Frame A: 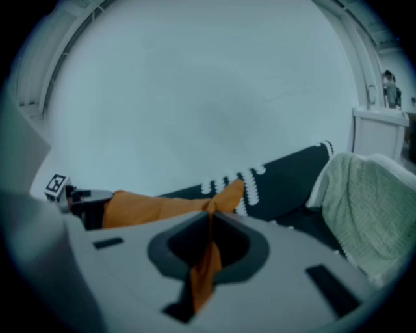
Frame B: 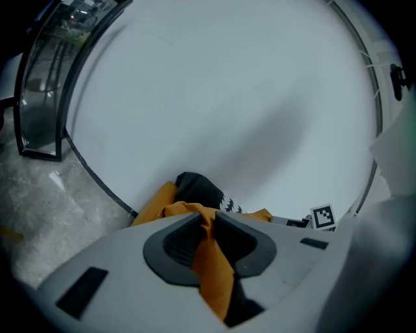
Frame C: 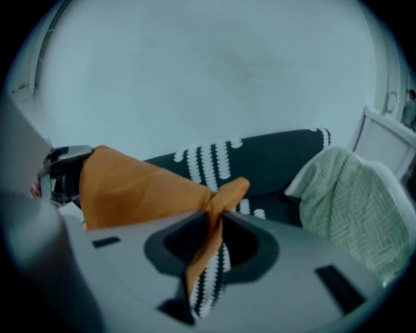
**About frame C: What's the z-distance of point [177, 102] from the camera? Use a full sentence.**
The camera sees point [177, 102] at a depth of 34.6 cm.

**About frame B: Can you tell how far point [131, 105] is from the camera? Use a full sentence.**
Seen from the camera, point [131, 105] lies at a depth of 29.7 cm.

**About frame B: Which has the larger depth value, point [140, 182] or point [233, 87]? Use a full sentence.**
When point [140, 182] and point [233, 87] are compared by camera distance, the farther is point [140, 182].

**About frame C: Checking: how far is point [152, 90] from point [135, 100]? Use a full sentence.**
The direct distance between point [152, 90] and point [135, 100] works out to 10.2 cm.

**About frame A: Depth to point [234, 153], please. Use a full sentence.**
The range from the camera to point [234, 153] is 43.6 cm.

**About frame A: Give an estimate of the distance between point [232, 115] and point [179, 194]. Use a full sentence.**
Measured point to point, point [232, 115] and point [179, 194] are 44.6 cm apart.

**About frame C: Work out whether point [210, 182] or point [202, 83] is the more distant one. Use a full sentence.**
For point [210, 182] versus point [202, 83], the deeper object is point [210, 182].

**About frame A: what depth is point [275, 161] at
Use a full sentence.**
Point [275, 161] appears at a camera distance of 41.5 cm.

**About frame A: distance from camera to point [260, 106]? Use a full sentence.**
Along the camera's viewing axis, point [260, 106] is 35.9 cm out.

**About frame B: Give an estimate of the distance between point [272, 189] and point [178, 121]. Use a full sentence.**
The vector from point [272, 189] to point [178, 121] has a length of 52.5 cm.

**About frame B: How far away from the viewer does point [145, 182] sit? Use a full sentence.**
The distance between the camera and point [145, 182] comes out to 41.4 cm.

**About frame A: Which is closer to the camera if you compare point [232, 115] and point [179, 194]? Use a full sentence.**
Of point [232, 115] and point [179, 194], the shallower in depth is point [232, 115].

